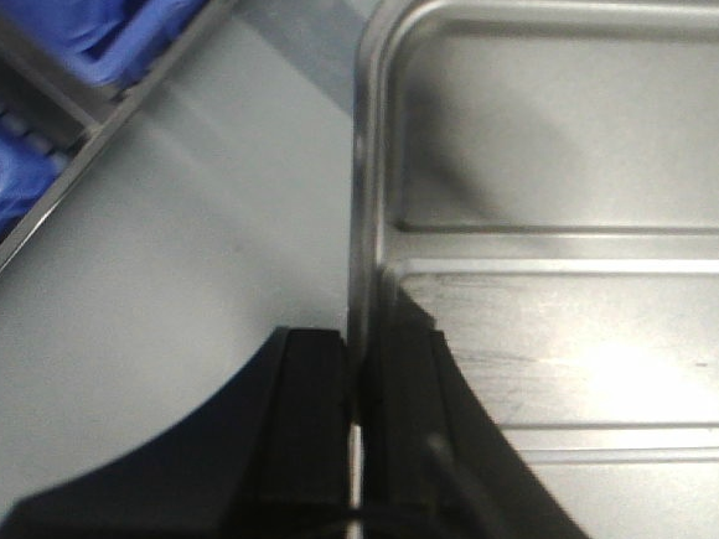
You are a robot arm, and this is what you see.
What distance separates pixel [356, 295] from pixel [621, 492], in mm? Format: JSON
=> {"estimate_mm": 82}
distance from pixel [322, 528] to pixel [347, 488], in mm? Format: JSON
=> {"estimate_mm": 7}
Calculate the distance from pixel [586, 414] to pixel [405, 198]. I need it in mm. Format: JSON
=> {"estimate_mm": 62}
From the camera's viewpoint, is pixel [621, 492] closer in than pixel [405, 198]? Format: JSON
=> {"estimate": false}
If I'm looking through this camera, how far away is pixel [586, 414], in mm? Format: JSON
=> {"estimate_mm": 138}
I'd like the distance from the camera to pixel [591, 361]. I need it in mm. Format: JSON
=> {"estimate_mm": 136}
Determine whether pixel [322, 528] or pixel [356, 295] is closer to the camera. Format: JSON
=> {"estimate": "pixel [322, 528]"}
